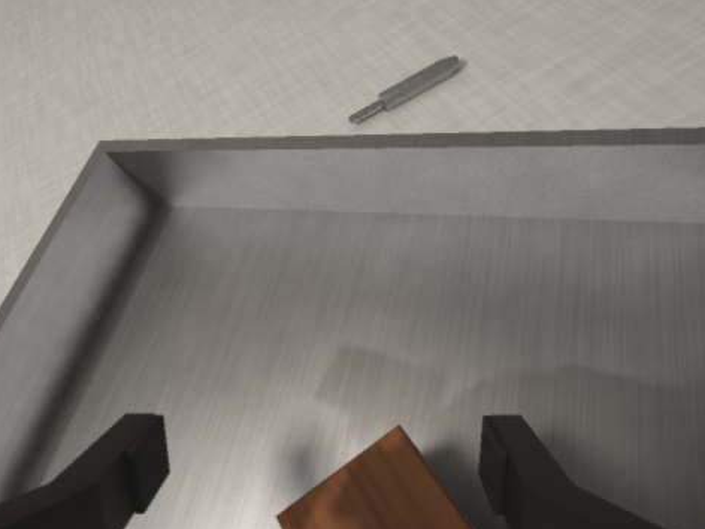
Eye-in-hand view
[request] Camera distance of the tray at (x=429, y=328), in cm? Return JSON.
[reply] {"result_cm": 17.4}
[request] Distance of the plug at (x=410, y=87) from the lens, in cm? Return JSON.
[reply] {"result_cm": 23.9}
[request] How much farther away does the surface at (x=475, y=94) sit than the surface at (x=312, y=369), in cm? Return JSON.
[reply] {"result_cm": 5.7}
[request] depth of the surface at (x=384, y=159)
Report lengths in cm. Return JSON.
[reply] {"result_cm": 17.9}
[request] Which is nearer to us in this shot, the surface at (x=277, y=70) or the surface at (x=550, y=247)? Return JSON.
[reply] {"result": "surface at (x=550, y=247)"}
